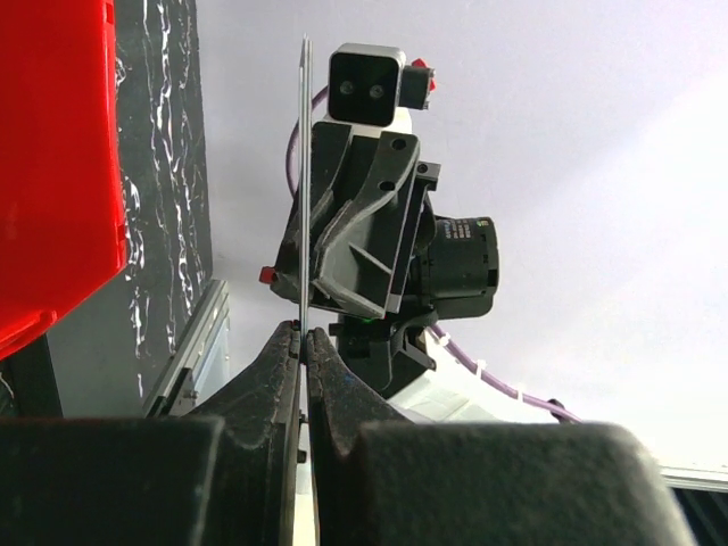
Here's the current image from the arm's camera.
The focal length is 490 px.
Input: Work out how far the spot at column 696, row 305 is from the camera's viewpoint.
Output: 28.7 inches
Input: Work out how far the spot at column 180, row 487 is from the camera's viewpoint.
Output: 1.2 inches
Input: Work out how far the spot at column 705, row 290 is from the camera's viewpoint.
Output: 28.3 inches
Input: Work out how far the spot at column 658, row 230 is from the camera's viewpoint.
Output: 26.4 inches
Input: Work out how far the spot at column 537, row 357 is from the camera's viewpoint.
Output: 30.9 inches
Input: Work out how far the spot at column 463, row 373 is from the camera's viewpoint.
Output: 16.3 inches
